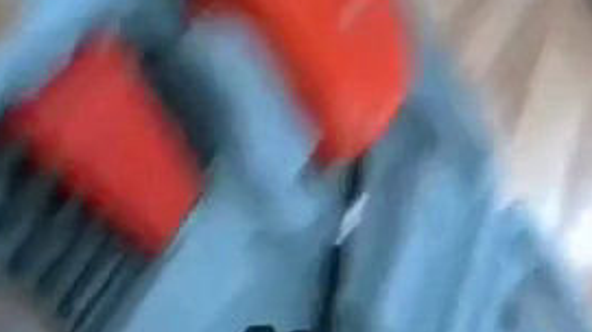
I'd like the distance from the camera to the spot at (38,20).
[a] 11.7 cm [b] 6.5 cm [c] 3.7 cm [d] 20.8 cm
a

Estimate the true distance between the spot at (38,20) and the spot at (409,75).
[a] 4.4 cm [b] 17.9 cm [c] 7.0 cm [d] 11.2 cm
d

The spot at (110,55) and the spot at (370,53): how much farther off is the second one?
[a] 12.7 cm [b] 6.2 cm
b

